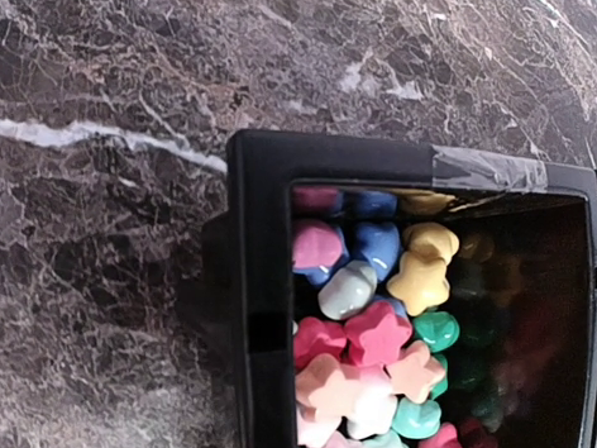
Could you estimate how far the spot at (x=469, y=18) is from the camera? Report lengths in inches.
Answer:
about 8.4 in
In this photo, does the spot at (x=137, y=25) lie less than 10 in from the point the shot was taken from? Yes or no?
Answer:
yes
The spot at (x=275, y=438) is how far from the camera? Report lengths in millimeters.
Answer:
about 76 mm
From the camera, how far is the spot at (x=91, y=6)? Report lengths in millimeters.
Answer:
about 140 mm
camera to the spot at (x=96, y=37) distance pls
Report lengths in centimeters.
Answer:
about 14.0 cm
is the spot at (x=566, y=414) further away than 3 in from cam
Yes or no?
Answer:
yes
